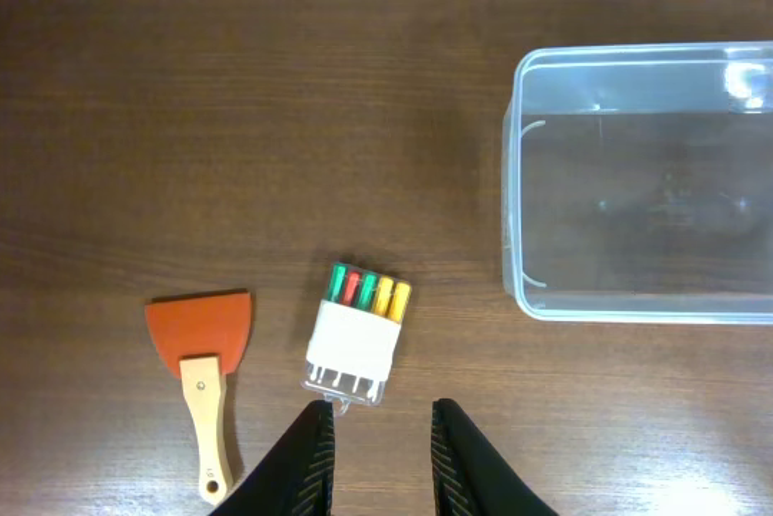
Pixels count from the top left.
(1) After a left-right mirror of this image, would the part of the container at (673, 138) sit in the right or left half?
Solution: Left.
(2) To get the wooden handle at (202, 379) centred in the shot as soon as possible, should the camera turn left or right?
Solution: Left.
